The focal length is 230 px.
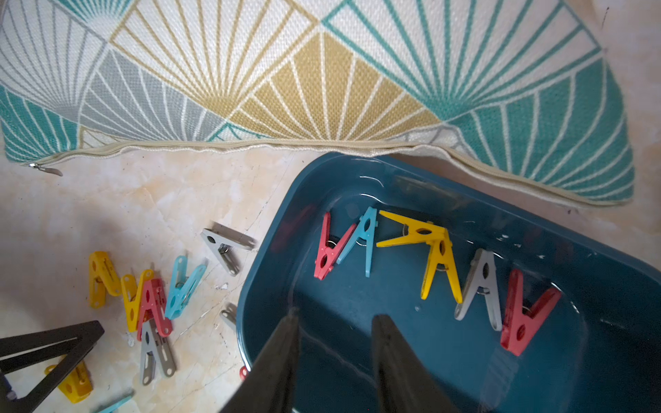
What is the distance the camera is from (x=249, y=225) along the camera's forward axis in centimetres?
24.2

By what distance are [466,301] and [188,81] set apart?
0.242 m

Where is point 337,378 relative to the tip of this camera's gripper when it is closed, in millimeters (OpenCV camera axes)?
(3, 84, 95)

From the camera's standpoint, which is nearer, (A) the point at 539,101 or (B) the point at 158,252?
(A) the point at 539,101

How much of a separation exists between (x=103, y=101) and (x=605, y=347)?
0.374 m

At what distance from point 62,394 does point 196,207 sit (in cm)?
21.4

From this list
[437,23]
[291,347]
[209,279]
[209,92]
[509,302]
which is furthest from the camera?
[209,279]

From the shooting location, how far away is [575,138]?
106mm

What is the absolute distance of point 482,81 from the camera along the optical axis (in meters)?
0.105

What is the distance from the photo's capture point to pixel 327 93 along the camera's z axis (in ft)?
0.411

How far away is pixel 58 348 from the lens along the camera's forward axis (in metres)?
0.201

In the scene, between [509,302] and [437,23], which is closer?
[437,23]

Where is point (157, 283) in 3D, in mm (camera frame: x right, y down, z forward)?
(-187, 79, 246)

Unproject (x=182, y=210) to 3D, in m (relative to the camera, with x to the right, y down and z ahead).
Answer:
(-0.170, 0.008, 0.261)

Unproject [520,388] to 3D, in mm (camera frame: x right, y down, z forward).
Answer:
(141, 130, 174)

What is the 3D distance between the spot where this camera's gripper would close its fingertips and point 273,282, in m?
0.109

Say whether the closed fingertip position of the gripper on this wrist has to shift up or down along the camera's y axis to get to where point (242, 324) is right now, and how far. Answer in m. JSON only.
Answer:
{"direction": "down", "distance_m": 0.027}

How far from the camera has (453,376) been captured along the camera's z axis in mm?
183

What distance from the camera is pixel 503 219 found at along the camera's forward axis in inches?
5.90

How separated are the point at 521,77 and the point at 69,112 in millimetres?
287

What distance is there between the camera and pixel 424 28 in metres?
0.101

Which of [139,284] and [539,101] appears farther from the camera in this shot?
[139,284]

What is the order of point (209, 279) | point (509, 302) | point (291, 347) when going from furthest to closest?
point (209, 279) > point (509, 302) > point (291, 347)

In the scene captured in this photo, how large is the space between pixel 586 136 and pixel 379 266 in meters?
0.150

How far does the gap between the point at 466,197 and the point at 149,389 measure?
13.09 inches

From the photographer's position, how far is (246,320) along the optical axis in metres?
0.162

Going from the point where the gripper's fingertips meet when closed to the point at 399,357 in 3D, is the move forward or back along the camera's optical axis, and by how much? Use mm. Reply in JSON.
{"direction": "back", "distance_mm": 26}
